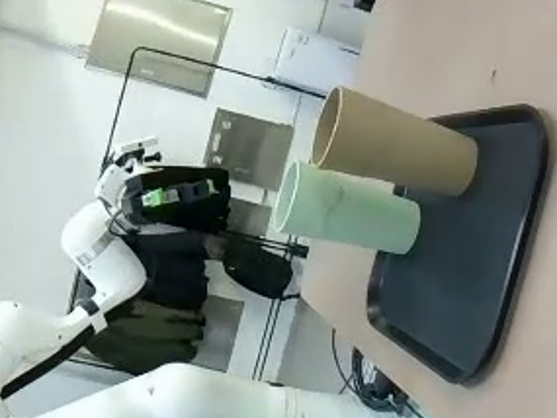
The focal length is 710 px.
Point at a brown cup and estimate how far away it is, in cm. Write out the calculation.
Location: (368, 137)
Opposite edges: (388, 180), (405, 112)
Span in the image = sqrt((405 - 388)**2 + (180 - 112)**2) = 70 px
Physical span ~ 7.1 cm
Depth = focal length * physical span / span in the image = 710 * 7.1 / 70 = 72.0 cm
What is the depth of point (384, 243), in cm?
82.4
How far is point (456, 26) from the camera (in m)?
0.836
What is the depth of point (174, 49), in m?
4.242
